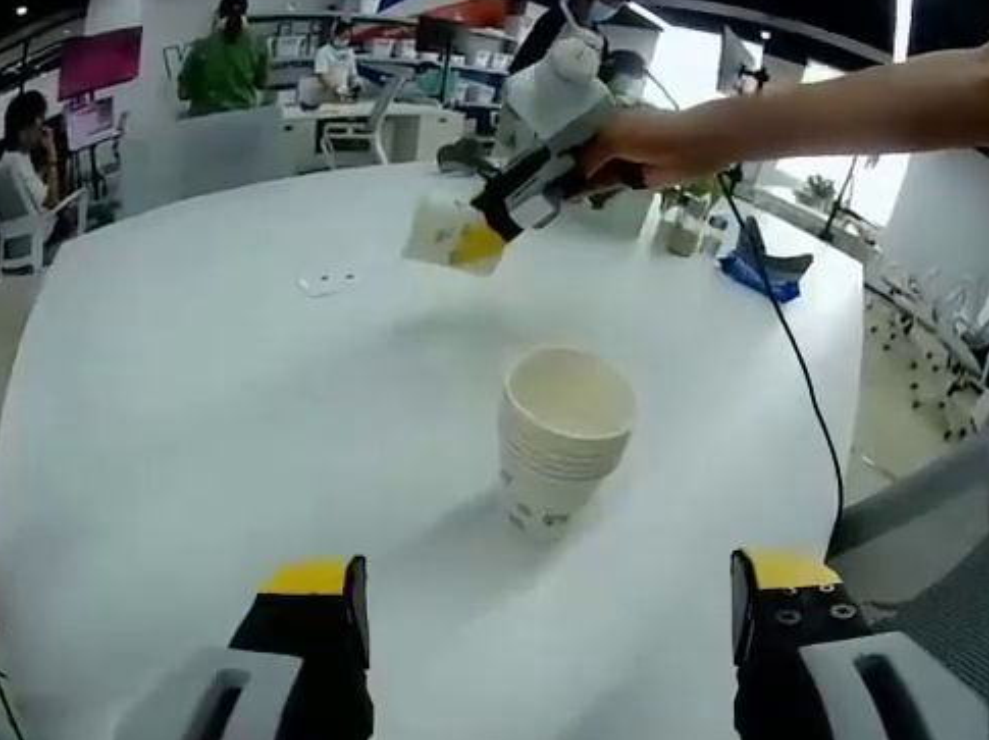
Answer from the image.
Prompt: Longest visible extent of the cup at (567, 404)?
1. 115 mm 2. 55 mm 3. 39 mm 4. 80 mm
Response: 1.

Prompt: What width must the gripper clear to close on the cup at (567, 404)?
1. 64 mm 2. 139 mm
Response: 1.

Prompt: At what distance from the camera does the cup at (567, 404) appear?
1. 444 mm 2. 769 mm 3. 257 mm 4. 1331 mm
Response: 3.

